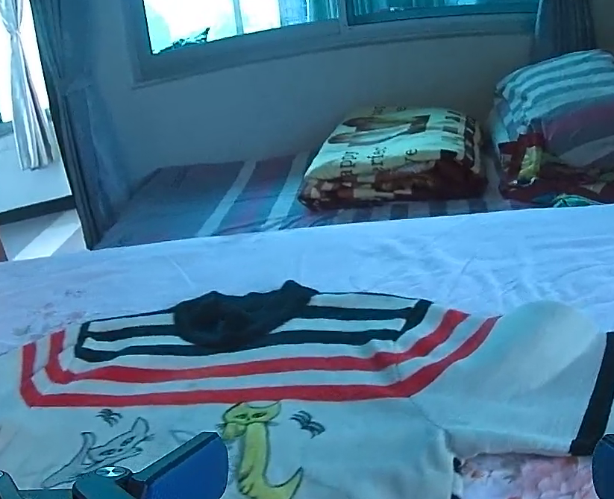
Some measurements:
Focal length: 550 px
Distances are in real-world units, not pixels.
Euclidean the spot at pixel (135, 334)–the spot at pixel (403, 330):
0.3m
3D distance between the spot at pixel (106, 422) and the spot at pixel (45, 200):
3.8m
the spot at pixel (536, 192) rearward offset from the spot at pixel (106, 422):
0.9m
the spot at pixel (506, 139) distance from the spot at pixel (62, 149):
1.7m
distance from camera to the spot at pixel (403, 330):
0.5m
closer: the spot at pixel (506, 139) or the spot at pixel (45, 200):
the spot at pixel (506, 139)
